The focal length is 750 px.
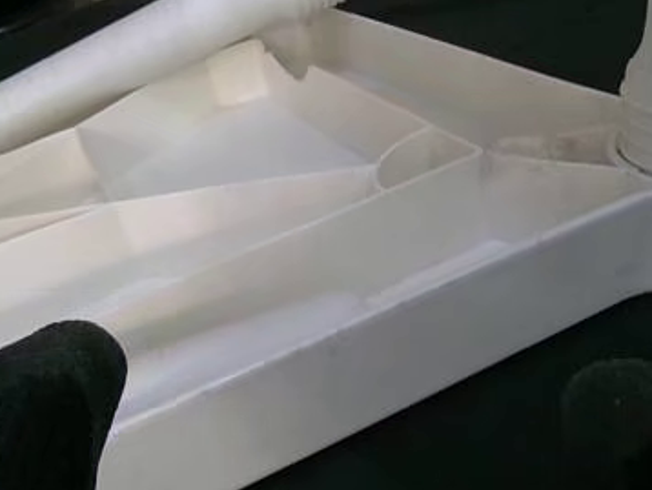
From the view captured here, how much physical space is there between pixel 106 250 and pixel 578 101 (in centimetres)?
16.7

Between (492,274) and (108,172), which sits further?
(108,172)

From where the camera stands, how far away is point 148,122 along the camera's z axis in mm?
372

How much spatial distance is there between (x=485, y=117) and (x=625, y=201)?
0.111 m

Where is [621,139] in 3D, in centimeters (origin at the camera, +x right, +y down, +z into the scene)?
(8.3, -2.9, 21.1)

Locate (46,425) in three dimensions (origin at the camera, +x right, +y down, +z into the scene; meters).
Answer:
(-0.029, 0.019, 0.074)

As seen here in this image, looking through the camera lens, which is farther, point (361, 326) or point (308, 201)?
point (308, 201)

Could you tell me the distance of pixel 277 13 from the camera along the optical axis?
391 millimetres

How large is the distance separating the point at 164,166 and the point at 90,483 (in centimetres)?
29.1

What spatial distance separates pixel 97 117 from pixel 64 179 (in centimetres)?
3.5

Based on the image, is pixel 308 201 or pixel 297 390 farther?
pixel 308 201

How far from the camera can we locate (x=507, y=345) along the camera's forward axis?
19.7 centimetres

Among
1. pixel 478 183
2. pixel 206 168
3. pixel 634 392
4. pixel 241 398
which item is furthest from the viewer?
pixel 206 168

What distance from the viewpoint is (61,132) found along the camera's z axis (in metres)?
0.361

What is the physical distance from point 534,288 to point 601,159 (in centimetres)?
6.0

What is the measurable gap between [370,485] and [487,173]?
105mm

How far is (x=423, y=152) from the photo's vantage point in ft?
0.839

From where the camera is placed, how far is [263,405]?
0.556ft

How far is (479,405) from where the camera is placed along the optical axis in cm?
19.3

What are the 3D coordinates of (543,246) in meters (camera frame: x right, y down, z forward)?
(0.054, 0.001, 0.186)

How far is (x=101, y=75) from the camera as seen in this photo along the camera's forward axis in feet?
1.196

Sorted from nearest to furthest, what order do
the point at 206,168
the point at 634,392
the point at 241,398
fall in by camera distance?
1. the point at 634,392
2. the point at 241,398
3. the point at 206,168

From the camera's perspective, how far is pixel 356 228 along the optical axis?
0.222m
